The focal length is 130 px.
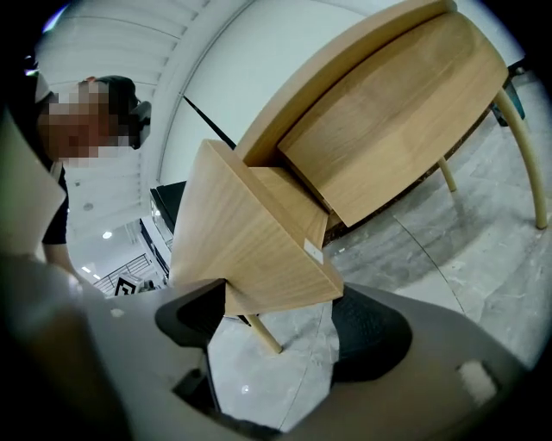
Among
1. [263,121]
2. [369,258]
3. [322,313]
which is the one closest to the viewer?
[263,121]

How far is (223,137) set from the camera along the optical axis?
3.772 feet

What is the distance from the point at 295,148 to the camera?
112mm

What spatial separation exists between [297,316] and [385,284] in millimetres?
370

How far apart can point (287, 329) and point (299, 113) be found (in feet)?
2.138

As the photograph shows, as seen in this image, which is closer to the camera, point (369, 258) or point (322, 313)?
point (322, 313)

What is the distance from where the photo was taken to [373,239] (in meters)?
0.548

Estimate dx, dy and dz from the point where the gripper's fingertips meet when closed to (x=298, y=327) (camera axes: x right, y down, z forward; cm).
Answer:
(8.8, 37.3, 30.7)

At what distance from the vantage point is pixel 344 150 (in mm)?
95

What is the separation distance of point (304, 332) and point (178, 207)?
0.927 m

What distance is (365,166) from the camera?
0.308ft

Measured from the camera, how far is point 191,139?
4.315 feet

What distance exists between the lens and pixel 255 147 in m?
0.103

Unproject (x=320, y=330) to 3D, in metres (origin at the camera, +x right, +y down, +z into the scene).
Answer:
(0.140, 0.373, 0.341)

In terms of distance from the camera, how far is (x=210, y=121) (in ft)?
3.768

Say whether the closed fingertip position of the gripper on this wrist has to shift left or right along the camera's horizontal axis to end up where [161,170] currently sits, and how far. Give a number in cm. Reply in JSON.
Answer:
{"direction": "left", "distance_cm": 219.8}

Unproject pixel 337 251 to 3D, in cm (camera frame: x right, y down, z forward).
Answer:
(35.0, 19.9, 71.3)

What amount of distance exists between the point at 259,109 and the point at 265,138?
1.192m

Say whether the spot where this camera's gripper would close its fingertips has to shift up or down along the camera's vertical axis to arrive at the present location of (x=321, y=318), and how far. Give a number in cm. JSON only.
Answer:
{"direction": "down", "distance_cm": 30.7}

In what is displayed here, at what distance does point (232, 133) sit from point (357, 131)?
1374 mm

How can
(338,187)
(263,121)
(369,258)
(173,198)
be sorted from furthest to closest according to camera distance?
(173,198)
(369,258)
(338,187)
(263,121)

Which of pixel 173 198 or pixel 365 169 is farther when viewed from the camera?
pixel 173 198

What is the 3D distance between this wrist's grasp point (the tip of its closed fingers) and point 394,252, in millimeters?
520

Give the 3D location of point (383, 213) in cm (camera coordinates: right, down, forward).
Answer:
(62.1, -2.9, 64.5)

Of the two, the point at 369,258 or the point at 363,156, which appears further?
the point at 369,258

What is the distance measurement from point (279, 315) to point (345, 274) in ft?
1.248

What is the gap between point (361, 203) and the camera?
10.8 centimetres
